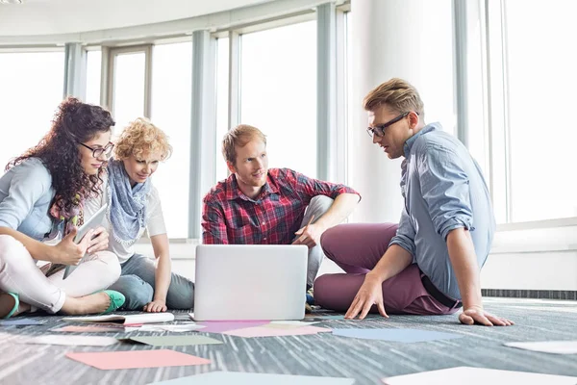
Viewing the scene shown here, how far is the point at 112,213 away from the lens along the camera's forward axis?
2.26 metres

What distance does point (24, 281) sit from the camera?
1798 millimetres

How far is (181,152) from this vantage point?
5.21m

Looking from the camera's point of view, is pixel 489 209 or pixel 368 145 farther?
pixel 368 145

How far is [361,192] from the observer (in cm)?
351

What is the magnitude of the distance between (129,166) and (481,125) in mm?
2467

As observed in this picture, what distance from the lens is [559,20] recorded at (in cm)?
338

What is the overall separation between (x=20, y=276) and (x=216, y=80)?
359cm

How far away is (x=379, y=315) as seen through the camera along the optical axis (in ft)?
6.27

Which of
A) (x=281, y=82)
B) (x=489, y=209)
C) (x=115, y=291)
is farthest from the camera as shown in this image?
(x=281, y=82)

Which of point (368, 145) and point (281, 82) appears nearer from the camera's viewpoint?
point (368, 145)

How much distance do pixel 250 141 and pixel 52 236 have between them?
776 millimetres

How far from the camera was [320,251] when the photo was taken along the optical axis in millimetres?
2434

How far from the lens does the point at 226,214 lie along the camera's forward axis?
2.41 meters

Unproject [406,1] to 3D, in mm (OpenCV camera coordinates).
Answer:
(654, -1060, 3449)

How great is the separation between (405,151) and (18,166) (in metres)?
1.18

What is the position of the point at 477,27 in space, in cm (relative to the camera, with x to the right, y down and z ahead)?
(122, -106, 399)

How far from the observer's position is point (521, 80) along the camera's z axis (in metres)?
3.69

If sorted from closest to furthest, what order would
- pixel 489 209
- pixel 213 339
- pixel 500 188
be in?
1. pixel 213 339
2. pixel 489 209
3. pixel 500 188

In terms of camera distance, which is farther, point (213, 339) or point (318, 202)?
point (318, 202)

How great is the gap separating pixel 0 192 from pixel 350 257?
1142 mm

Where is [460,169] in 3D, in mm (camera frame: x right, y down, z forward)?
(458, -60, 1657)

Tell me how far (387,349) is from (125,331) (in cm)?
63
